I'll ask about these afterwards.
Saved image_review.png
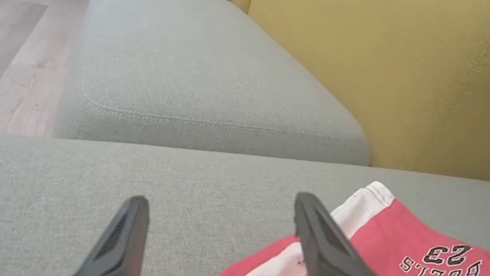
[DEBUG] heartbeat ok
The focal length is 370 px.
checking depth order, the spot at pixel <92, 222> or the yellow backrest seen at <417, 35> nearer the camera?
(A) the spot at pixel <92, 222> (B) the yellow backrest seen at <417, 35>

(A) the spot at pixel <92, 222>

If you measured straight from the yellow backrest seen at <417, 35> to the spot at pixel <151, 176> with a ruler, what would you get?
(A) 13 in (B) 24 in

(B) 24 in

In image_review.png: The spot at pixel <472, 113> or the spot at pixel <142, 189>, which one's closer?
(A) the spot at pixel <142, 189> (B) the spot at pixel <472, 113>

(A) the spot at pixel <142, 189>

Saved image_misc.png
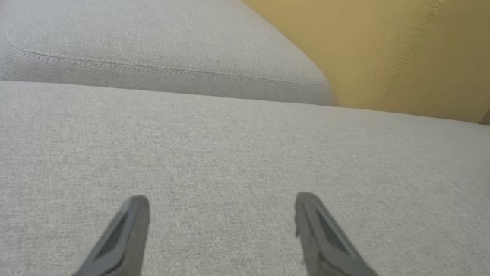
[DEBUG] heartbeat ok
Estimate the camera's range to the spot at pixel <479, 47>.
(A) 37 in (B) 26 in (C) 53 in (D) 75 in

(B) 26 in

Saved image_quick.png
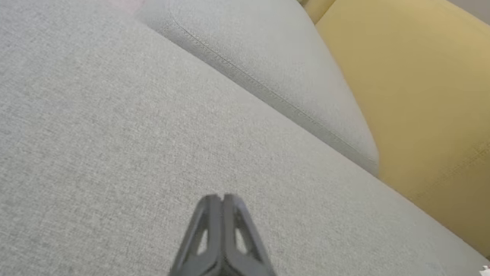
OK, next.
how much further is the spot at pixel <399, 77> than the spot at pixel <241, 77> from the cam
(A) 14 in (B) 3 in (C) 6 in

(A) 14 in

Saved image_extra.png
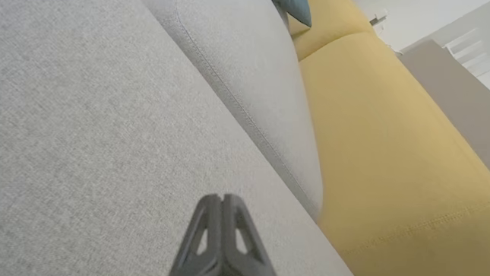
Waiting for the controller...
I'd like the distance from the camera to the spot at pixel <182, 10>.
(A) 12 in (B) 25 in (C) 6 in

(B) 25 in

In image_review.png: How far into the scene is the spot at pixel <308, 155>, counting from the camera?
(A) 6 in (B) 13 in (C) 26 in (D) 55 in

(C) 26 in

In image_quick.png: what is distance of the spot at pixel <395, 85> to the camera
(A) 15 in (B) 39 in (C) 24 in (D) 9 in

(B) 39 in

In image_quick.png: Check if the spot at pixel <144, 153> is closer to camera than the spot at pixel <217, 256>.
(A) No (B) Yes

(A) No

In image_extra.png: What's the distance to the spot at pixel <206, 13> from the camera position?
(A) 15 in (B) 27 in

(B) 27 in

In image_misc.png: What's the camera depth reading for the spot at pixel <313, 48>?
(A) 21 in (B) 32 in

(B) 32 in

